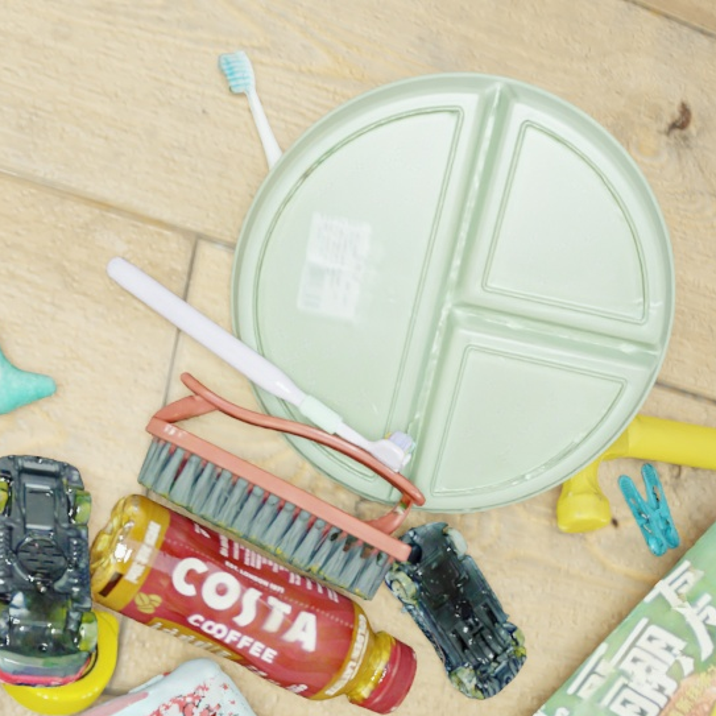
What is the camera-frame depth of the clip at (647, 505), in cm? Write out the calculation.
Edge pixels: (624, 474), (661, 555)
Actual span parallel to the image plane ≈ 5.4 cm
Span in pixels = √((661 − 624)² + (555 − 474)²) = 89 px
Focal length ≈ 1210 px
Distance from the camera = focal length × actual span / span in pixels = 1210 × 5.4 / 89 = 73.4 cm
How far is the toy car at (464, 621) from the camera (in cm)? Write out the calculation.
Edge pixels: (405, 531), (507, 685)
Actual span parallel to the image plane ≈ 10.2 cm
Span in pixels = √((507 − 405)² + (685 − 531)²) = 185 px
Distance from the camera = focal length × actual span / span in pixels = 1210 × 10.2 / 185 = 66.7 cm
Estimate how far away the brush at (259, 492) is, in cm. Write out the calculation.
Edge pixels: (149, 418), (413, 552)
Actual span parallel to the image plane ≈ 15.1 cm
Span in pixels = √((413 − 149)² + (552 − 418)²) = 296 px
Distance from the camera = focal length × actual span / span in pixels = 1210 × 15.1 / 296 = 61.7 cm
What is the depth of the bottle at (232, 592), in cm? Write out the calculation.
Edge pixels: (96, 538), (409, 691)
Actual span parallel to the image plane ≈ 17.7 cm
Span in pixels = √((409 − 96)² + (691 − 538)²) = 348 px
Distance from the camera = focal length × actual span / span in pixels = 1210 × 17.7 / 348 = 61.5 cm
